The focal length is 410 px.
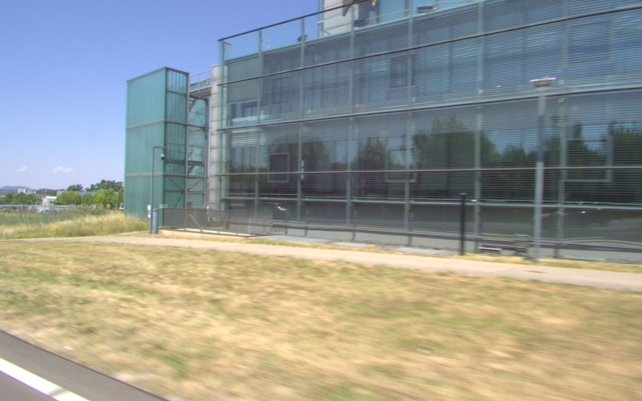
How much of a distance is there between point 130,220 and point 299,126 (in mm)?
14926

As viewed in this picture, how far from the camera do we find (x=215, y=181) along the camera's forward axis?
2184 centimetres

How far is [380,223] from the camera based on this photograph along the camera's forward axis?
16.2 meters

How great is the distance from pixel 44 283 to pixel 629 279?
1129 centimetres

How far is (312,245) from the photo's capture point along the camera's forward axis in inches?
572

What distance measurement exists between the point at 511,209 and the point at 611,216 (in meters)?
2.81

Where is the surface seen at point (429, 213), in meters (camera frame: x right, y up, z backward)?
(4.05, -0.45, -15.07)

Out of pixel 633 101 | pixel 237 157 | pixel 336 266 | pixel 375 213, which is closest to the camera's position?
pixel 336 266

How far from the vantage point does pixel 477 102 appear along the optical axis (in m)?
13.2

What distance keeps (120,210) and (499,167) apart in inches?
1087

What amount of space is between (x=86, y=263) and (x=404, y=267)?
24.3 feet

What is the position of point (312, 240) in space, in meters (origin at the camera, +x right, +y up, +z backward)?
(-0.30, -1.47, -15.75)

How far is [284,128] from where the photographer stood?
1919 centimetres

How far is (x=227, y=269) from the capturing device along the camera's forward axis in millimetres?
8758

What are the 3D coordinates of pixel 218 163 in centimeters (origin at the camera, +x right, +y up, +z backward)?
(-539, 188, -2181)

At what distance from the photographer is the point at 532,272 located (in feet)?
28.7

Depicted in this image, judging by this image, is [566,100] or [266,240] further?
[266,240]

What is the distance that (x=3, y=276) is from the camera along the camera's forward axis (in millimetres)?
8359

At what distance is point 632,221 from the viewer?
11590 millimetres

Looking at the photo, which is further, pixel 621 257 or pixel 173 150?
pixel 173 150

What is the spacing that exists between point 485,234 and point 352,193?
562cm

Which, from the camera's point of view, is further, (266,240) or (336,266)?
(266,240)

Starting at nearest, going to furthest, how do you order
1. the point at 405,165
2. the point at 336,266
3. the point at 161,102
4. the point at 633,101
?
1. the point at 336,266
2. the point at 633,101
3. the point at 405,165
4. the point at 161,102
